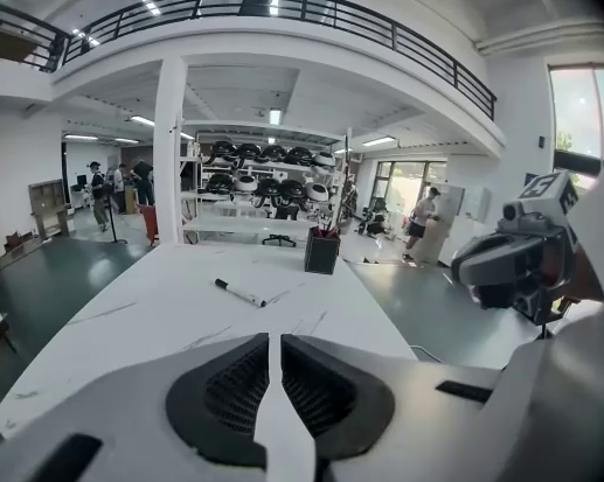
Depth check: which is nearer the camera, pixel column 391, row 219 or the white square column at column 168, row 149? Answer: white square column at column 168, row 149
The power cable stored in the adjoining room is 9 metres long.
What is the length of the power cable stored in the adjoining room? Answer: 9 metres
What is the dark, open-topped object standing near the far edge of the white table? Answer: It appears to be a pen holder.
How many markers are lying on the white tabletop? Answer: There is one marker lying on the tabletop.
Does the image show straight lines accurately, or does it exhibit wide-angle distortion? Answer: The image exhibits strong wide-angle distortion, with straight lines appearing curved.
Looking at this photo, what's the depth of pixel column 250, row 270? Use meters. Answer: 0.50
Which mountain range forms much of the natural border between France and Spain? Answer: The Pyrenees
